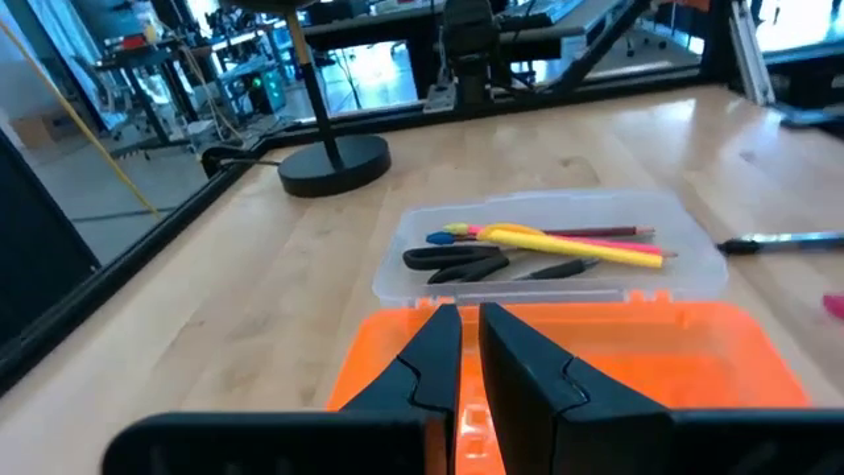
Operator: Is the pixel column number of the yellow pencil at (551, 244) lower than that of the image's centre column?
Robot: no
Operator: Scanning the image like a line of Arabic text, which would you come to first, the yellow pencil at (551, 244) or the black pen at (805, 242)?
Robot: the black pen
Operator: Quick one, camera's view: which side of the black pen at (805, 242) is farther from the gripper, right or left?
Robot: right
